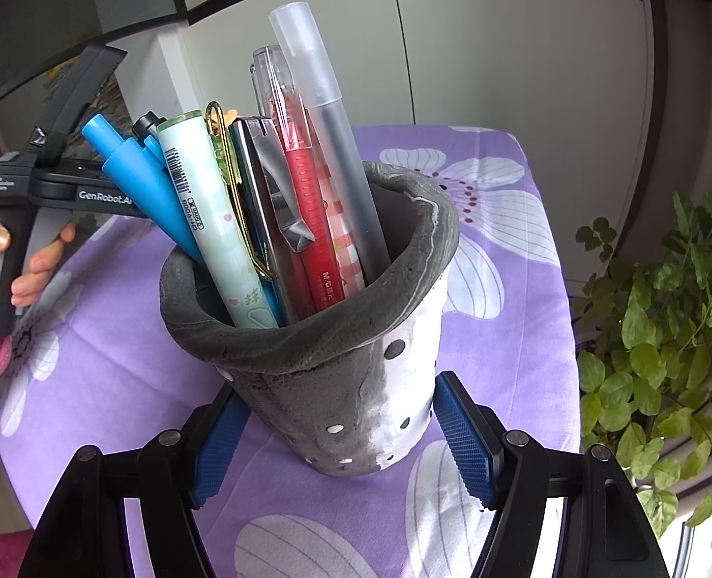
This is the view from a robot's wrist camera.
Operator: Which of these two is further from the camera: pixel 474,87, the pale green marker?
Robot: pixel 474,87
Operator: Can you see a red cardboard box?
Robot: no
Operator: Is pixel 378,449 located more distant from the camera compared to the tall frosted pen?
Robot: yes
Operator: How far away does pixel 210,476 sit from the point where this was shot (m)?
Robot: 0.069
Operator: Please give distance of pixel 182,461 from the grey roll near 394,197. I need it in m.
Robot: can't see any grey roll
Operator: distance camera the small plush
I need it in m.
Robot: not in frame
Operator: I'd like the distance from the camera to the grey pen holder near 326,352. I need it in m.
Robot: 0.050
Operator: Which is closer: pixel 231,516, pixel 528,240?
Robot: pixel 231,516
